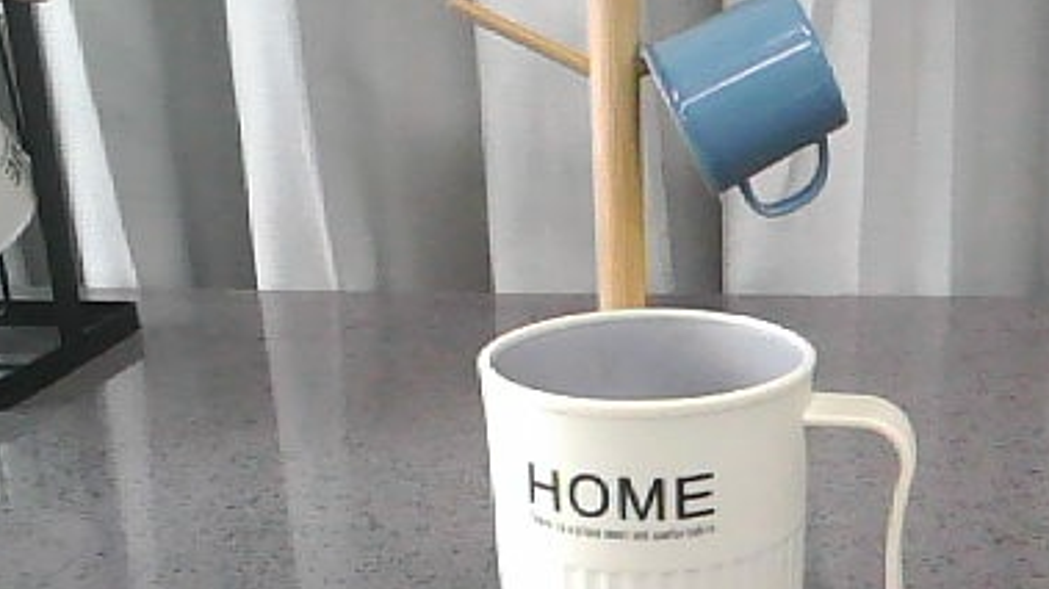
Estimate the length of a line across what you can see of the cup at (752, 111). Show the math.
Actual size ≈ 6.8 cm
Edge pixels: (686, 145), (832, 72)
Apparent size = √((832 - 686)² + (145 - 72)²) = 163 px
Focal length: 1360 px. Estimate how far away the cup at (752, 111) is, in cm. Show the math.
Depth = focal length · actual size / apparent size = 1360 · 6.8 / 163 = 56.7 cm
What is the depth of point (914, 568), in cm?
44.5
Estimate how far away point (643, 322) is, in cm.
37.6
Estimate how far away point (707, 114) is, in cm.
55.8
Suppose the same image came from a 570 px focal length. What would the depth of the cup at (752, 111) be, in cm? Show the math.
Depth = focal length · actual size / apparent size = 570 · 6.8 / 163 = 23.8 cm
